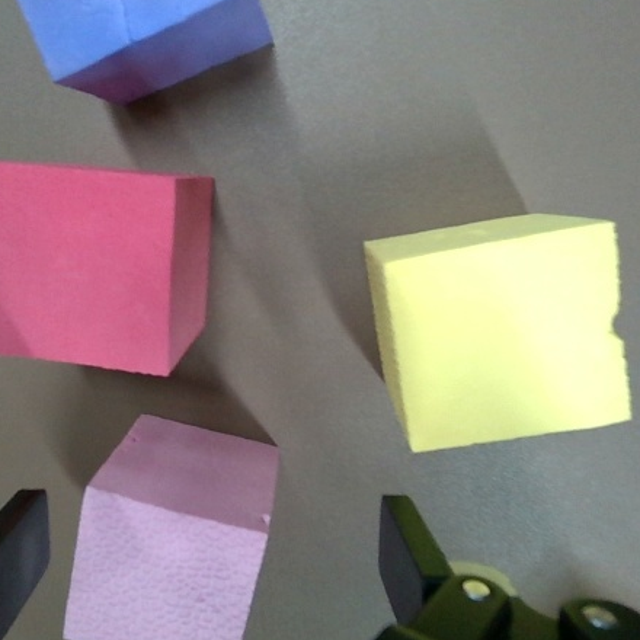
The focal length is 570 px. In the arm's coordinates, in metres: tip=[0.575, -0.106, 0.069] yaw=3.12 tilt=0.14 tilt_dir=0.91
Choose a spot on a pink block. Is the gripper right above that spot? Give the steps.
Pink block: at (170, 553)
Where the gripper would land: (240, 422)
Gap right in the picture ≈ -0.017 m
Gap up in the picture ≈ -0.017 m
Picture right, in the arm's axes = (cos(yaw), sin(yaw)) = (cos(3.12), sin(3.12)) = (-1.000, 0.022)
Picture up, in the arm's axes = (-sin(yaw), cos(yaw)) = (-0.022, -1.000)
Move = gap right × picture right + gap up × picture up = -0.017 × (-1.000, 0.022) + (-0.017) × (-0.022, -1.000) = (0.017, 0.017) m
Target = tip + move = (0.575, -0.106) + (0.017, 0.017) = (0.592, -0.089) m
Distance to move = √(0.017² + 0.017²) = 0.024 m
Lined up (within 0.02 m)? 0.024 ≥ 0.02, so no
